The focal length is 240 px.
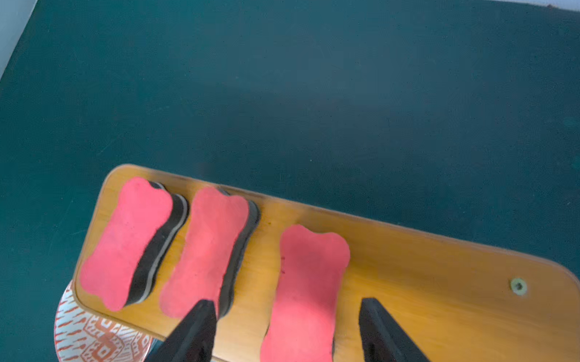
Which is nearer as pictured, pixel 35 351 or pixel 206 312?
pixel 206 312

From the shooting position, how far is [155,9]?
1.278 feet

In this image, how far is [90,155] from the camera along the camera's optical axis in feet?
1.145

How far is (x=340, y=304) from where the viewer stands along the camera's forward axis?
0.469 feet

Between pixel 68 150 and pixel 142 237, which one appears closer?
pixel 142 237

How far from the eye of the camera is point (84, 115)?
1.196ft

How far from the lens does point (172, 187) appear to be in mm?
166

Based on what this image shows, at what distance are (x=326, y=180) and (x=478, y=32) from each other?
264 millimetres

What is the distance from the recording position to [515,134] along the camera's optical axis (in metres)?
0.292

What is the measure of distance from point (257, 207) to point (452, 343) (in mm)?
126

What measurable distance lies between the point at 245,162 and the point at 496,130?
30.0cm

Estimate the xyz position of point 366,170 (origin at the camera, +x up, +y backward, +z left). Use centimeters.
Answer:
(1.2, -30.1, -9.1)

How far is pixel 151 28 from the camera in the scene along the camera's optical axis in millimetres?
383

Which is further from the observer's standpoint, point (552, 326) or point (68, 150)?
point (68, 150)

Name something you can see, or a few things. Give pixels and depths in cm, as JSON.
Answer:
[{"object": "shelf", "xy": [453, 304], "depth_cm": 13.7}]

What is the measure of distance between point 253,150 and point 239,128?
3.7 cm

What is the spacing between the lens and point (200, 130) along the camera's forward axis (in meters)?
0.336

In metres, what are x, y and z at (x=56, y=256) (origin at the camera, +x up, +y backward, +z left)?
(-0.099, -0.322, 0.326)
